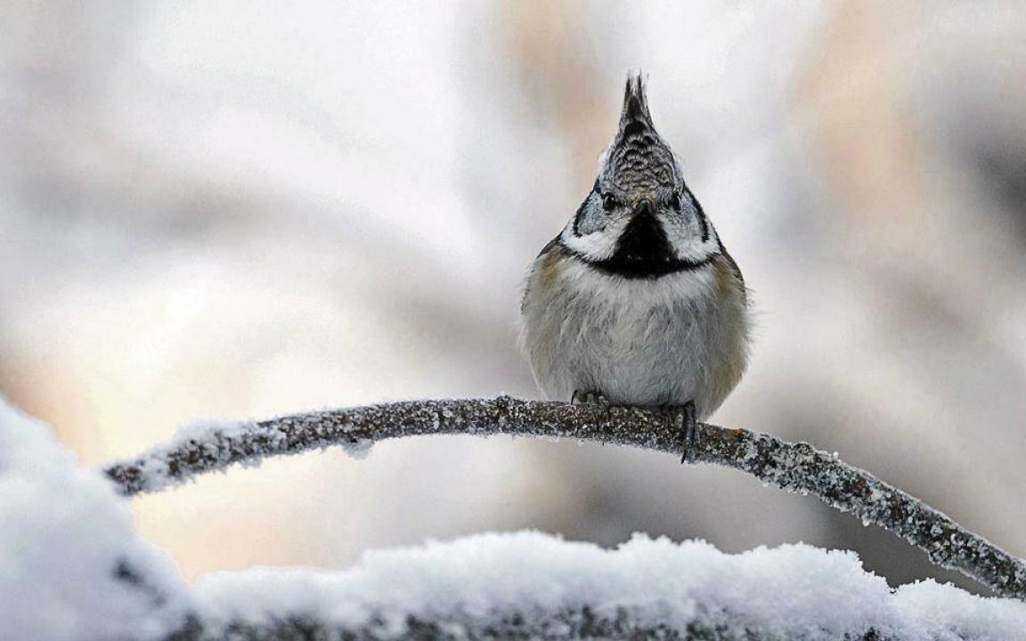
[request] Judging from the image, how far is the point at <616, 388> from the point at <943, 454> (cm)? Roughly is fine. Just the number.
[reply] 17
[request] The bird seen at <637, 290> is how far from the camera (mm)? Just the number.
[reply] 421
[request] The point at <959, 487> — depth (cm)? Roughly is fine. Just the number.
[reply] 55
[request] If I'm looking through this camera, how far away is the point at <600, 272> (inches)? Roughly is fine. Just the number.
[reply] 17
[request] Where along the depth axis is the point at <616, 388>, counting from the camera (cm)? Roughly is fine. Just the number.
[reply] 43
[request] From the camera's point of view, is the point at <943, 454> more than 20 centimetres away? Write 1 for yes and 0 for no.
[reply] 1
